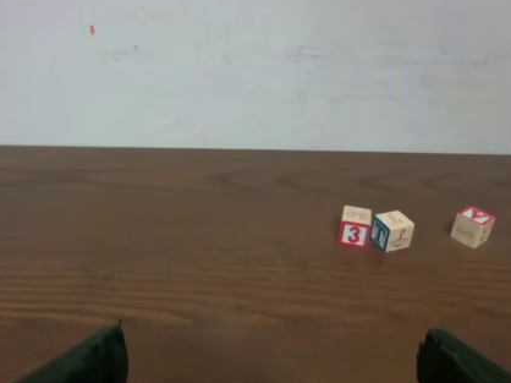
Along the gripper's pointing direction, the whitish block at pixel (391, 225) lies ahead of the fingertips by 27.2cm.
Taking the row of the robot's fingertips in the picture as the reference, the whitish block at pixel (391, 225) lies above it.
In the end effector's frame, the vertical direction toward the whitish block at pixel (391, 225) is down.
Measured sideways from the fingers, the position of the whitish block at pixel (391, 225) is 11.6cm to the right.
